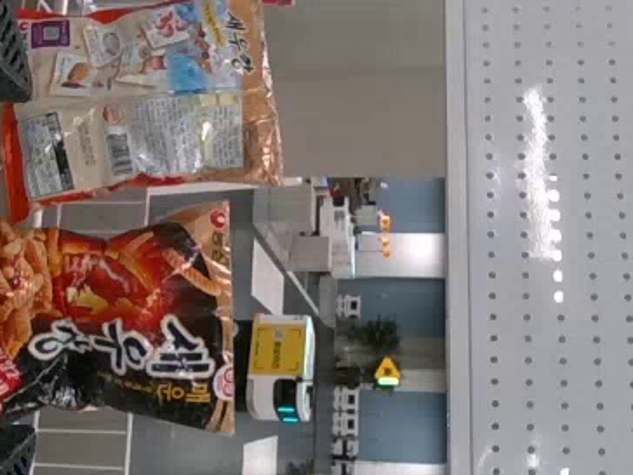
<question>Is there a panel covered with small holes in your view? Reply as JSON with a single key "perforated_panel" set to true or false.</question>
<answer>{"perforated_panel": true}</answer>
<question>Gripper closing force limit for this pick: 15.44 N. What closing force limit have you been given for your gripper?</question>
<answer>The gripper closing force limit is 15.44 N.</answer>
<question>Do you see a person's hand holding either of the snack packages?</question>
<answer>No, there is no person's hand holding a package in view.</answer>
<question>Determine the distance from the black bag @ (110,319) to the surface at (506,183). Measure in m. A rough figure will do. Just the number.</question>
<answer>0.32</answer>
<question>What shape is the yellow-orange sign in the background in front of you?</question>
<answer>The sign is triangular.</answer>
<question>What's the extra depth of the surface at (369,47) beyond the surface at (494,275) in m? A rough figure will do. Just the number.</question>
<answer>1.16</answer>
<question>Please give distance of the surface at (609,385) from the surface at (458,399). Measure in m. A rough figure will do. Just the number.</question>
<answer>0.11</answer>
